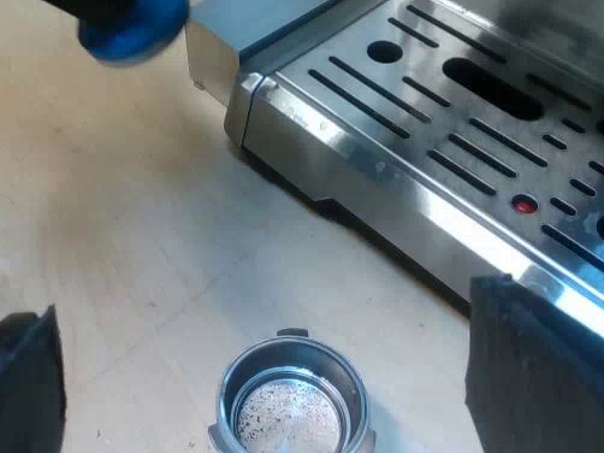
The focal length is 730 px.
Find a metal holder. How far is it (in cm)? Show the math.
Location: (230, 404)
Endpoints: (218, 395), (367, 395)
Span in pixels = 367 - 218 = 149 px
True span ≈ 5.8 cm
Distance = focal length * true span / span in pixels = 730 * 5.8 / 149 = 28.4 cm
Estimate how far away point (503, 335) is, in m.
0.10
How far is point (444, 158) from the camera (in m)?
0.34
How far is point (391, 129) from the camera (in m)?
0.36
